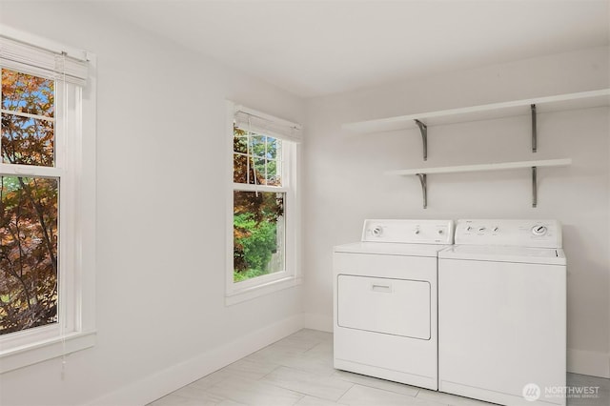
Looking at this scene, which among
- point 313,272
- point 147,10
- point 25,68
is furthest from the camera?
point 313,272

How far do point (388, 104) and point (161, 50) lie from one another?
6.14ft

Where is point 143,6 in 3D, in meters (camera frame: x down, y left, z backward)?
(-1.02, 0.84, -2.08)

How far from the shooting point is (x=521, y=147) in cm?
289

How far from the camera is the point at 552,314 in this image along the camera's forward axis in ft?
7.00

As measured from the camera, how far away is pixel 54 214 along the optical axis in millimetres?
1955

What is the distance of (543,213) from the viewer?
2797 millimetres

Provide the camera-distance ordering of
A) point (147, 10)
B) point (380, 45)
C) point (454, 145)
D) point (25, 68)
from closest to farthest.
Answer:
point (25, 68), point (147, 10), point (380, 45), point (454, 145)

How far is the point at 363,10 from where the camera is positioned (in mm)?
2137

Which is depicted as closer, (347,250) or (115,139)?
(115,139)

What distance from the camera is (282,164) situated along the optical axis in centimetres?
368

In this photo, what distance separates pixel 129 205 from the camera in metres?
2.23

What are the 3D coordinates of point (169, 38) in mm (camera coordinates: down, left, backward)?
(-1018, 841, -2477)

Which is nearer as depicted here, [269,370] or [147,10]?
[147,10]

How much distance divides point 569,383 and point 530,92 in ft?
6.43

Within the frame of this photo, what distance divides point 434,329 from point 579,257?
3.86 feet

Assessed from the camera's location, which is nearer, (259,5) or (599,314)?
(259,5)

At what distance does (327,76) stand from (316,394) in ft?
7.58

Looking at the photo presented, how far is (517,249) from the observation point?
254 centimetres

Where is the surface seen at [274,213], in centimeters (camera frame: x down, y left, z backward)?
(10, 28, -355)

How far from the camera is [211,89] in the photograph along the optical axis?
2.78 m

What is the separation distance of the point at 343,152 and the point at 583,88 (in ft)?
5.98

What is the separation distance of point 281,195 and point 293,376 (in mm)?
1570
